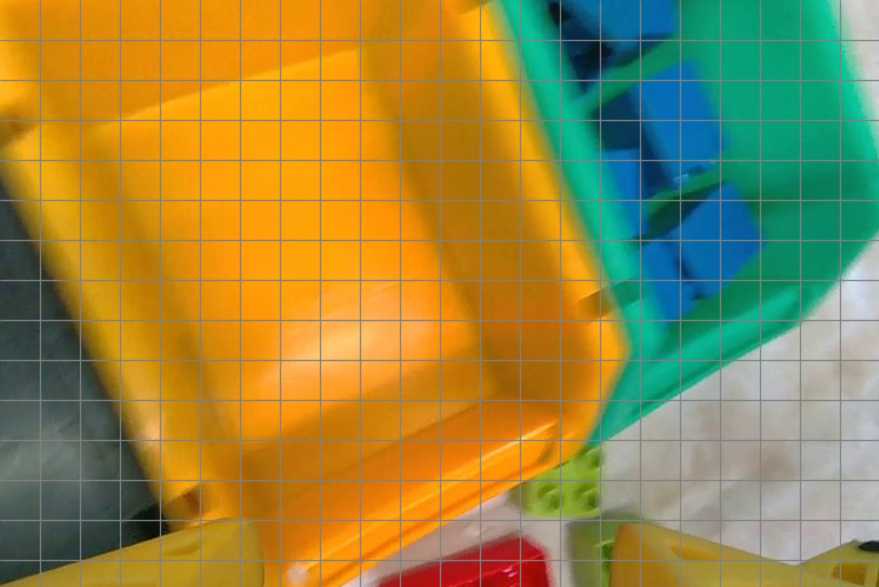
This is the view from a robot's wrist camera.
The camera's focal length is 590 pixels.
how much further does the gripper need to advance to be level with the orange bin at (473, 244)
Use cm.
12.3 cm
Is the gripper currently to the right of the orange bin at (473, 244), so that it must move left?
nope
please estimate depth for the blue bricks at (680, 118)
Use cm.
22.3 cm
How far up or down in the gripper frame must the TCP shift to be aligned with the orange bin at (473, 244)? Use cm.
1.3 cm up
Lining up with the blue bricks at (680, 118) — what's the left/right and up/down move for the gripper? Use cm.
9.3 cm right / 5.0 cm up
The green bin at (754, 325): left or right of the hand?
right
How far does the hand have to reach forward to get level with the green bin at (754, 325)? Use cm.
13.7 cm
